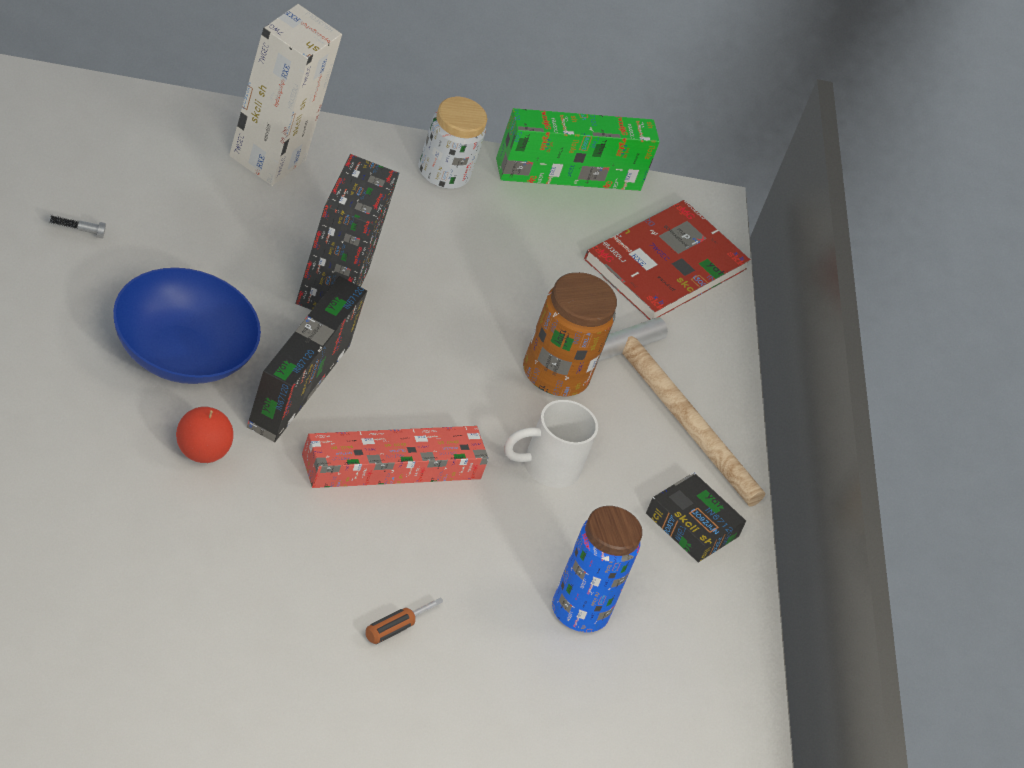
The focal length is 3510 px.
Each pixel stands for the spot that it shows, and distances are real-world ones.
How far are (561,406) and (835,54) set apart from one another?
7.575 feet

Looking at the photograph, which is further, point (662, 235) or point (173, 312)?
point (662, 235)

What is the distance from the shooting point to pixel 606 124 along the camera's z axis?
14.103 feet

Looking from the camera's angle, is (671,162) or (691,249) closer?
(691,249)

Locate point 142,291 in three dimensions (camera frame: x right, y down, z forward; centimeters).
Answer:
(-42.0, -10.5, 399.2)

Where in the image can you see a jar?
(597,569)

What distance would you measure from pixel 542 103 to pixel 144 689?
2394 mm

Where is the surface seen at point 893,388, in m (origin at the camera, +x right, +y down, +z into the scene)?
(0.610, 0.007, 5.613)

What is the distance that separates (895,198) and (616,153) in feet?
5.591

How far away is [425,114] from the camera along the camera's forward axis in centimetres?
577.5

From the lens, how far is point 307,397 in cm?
397.1

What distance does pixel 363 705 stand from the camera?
3.706 meters

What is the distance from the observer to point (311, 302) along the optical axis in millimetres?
4071

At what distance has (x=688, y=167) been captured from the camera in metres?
5.850

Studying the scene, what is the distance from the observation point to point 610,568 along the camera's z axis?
3765 millimetres

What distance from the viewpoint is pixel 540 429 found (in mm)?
3950

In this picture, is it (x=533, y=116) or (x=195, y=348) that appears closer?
(x=195, y=348)

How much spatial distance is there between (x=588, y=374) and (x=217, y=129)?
564 mm
